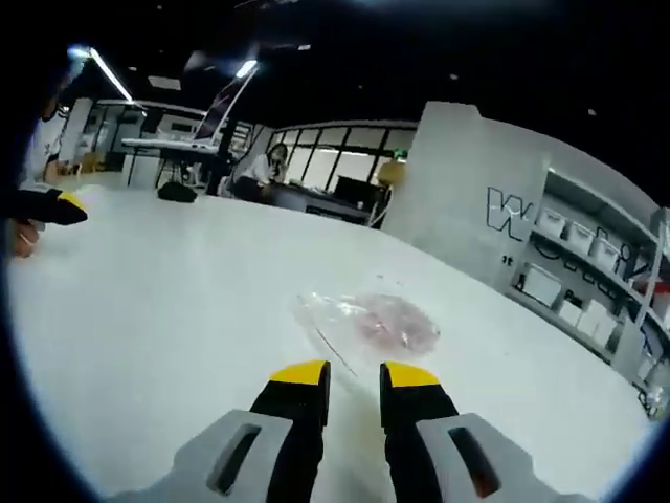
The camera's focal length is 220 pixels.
How far off is the spot at pixel (493, 218) from the spot at pixel (510, 374)? I need it in m.
=> about 2.4 m
What's the distance to the spot at pixel (360, 408) from the camera position? I need it in m.
=> about 0.1 m
What is the distance between the camera and the spot at pixel (493, 218)? I need it in m.
=> about 2.0 m
